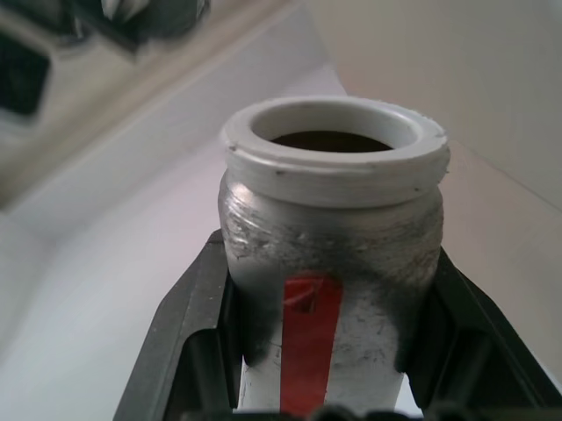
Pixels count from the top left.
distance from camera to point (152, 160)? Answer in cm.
85.4 centimeters
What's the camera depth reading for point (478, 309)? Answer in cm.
6.4 centimeters
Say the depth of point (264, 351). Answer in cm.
7.2 centimeters
